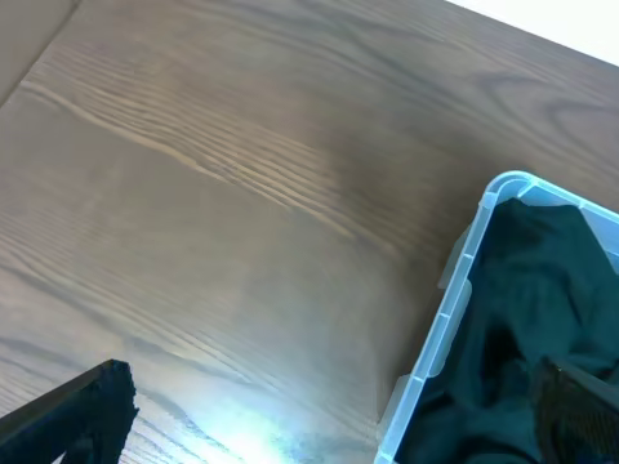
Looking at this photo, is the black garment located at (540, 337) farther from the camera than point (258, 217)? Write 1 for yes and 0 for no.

0

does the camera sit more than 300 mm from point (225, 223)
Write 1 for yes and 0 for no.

1

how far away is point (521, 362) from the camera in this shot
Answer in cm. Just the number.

33.8

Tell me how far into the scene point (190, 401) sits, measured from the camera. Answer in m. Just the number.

0.423

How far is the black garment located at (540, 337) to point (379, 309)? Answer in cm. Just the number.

15.7

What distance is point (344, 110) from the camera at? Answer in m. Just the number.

0.504

